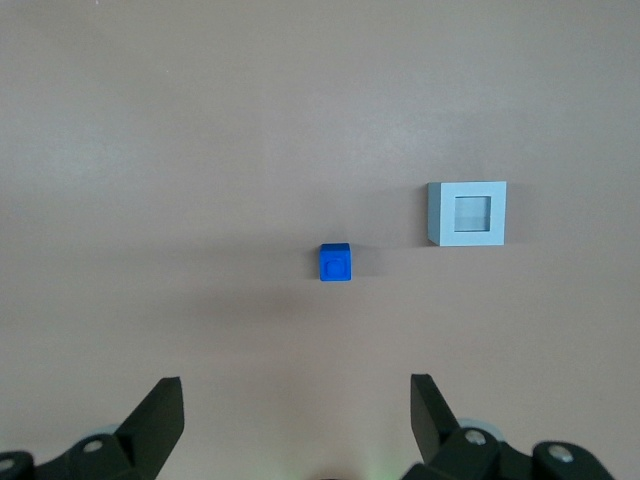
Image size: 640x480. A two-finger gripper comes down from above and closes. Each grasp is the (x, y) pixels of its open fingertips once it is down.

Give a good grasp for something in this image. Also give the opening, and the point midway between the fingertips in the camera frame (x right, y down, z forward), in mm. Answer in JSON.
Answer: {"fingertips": [[314, 262], [357, 262]], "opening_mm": 65, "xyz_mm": [18, 34, 597]}

